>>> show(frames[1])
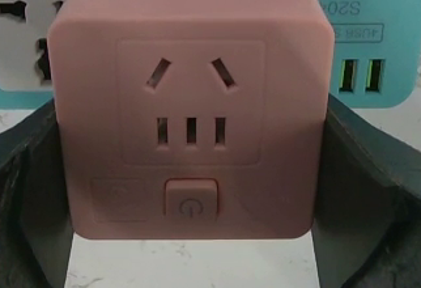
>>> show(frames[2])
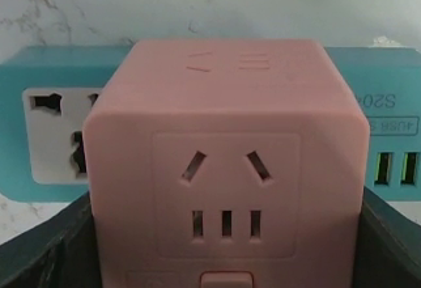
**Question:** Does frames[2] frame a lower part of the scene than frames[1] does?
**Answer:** no

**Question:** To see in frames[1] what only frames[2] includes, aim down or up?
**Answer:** up

